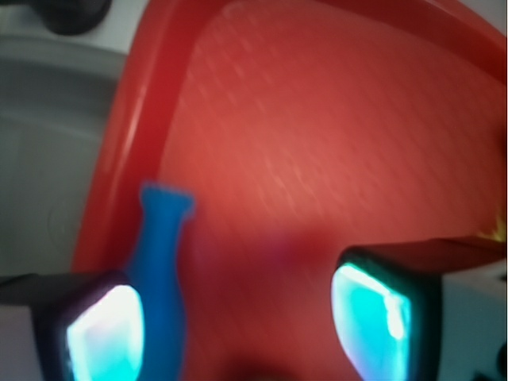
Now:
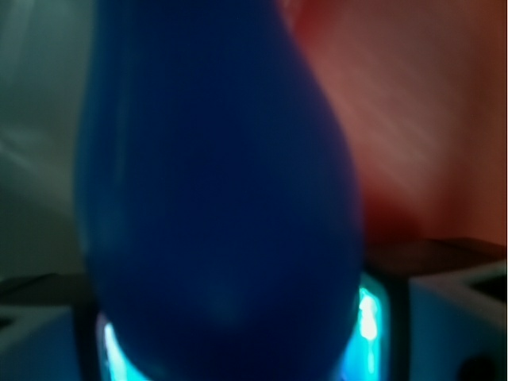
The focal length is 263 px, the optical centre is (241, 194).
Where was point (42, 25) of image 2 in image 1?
[56, 173]
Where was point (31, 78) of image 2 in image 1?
[46, 209]
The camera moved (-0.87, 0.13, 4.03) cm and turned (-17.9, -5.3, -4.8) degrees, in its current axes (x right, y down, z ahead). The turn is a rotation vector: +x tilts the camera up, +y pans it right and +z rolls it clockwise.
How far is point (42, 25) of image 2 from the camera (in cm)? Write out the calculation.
Same point in image 1: (56, 173)
Lens distortion: too large to triangulate
Depth by eye ≈ 7.6 cm
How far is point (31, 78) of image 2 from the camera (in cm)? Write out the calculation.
Same point in image 1: (46, 209)
Lens distortion: too large to triangulate
Depth by eye ≈ 8.2 cm
